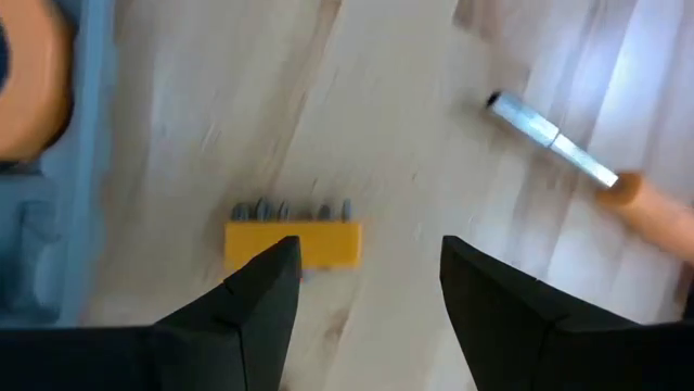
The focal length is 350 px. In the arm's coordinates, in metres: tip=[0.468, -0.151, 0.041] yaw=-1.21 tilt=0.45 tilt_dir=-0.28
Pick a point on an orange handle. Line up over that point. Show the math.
Orange handle: at (654, 217)
Going straight down, the gripper lands at: (359, 243)
Error right in the image ≈ 0.149 m
Error up in the image ≈ 0.007 m
Image right, in the arm's axes = (cos(yaw), sin(yaw)) = (cos(-1.21), sin(-1.21)) = (0.353, -0.936)
Image up, in the arm's axes = (-sin(yaw), cos(yaw)) = (0.936, 0.353)
Move = error right · image right + error up · image up = 0.149 · (0.353, -0.936) + 0.007 · (0.936, 0.353) = (0.059, -0.137) m
Target = tip + move = (0.468, -0.151) + (0.059, -0.137) = (0.527, -0.288) m
Length of the move = √(0.059² + (-0.137)²) = 0.149 m
Lined up before moving (within 0.02 m)? 0.149 ≥ 0.02, so no
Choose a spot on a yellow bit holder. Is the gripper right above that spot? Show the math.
Yellow bit holder: at (330, 244)
Going straight down, the gripper lands at: (359, 243)
Error right in the image ≈ -0.010 m
Error up in the image ≈ 0.001 m
Image right, in the arm's axes = (cos(yaw), sin(yaw)) = (cos(-1.21), sin(-1.21)) = (0.353, -0.936)
Image up, in the arm's axes = (-sin(yaw), cos(yaw)) = (0.936, 0.353)
Move = error right · image right + error up · image up = -0.010 · (0.353, -0.936) + 0.001 · (0.936, 0.353) = (-0.003, 0.010) m
Target = tip + move = (0.468, -0.151) + (-0.003, 0.010) = (0.465, -0.141) m
Length of the move = √((-0.003)² + 0.010²) = 0.010 m
Lined up (within 0.02 m)? 0.010 < 0.02, so yes
